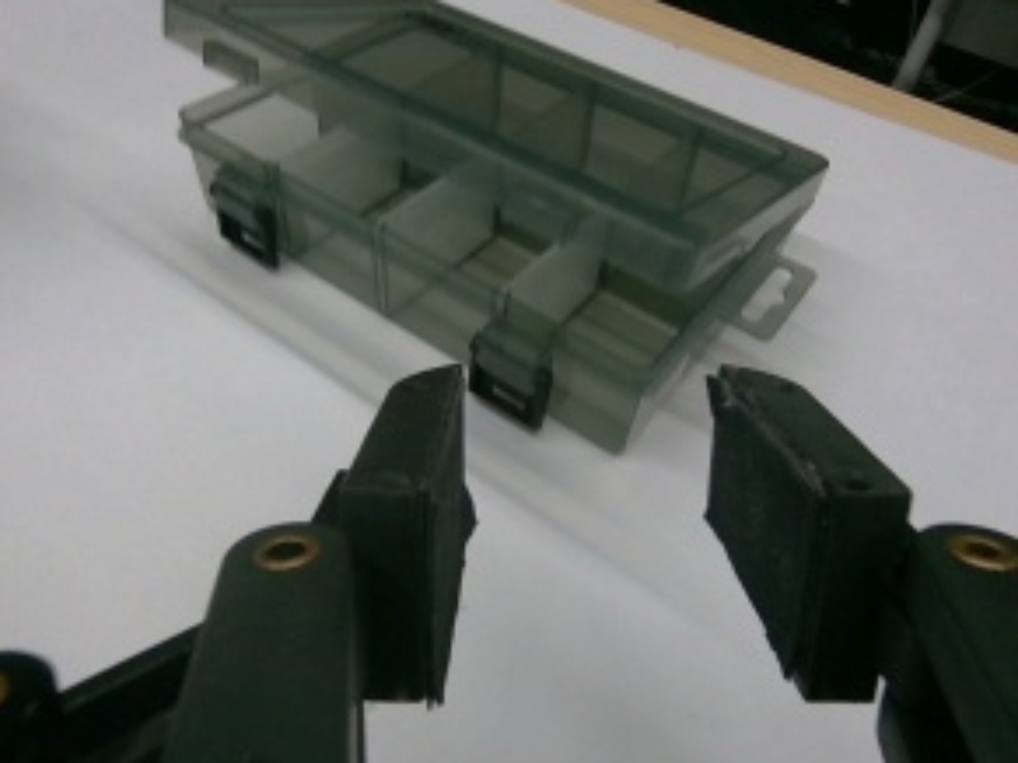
Based on the photo, the length of the plastic organizer box at (585, 386) is estimated at 220 mm.
The distance from the camera to the plastic organizer box at (585, 386) is 221 mm.
